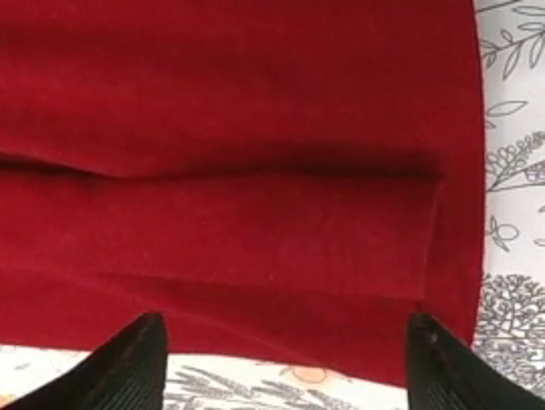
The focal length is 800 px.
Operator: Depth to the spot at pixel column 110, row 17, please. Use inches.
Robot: 7.3 in
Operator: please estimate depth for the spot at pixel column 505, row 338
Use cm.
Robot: 23.6 cm
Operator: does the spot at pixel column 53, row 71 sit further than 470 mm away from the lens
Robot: no
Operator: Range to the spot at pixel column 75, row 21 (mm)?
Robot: 189 mm
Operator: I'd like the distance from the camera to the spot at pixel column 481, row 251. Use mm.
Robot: 209 mm
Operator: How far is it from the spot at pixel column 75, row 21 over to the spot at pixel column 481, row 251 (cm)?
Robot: 11.8 cm
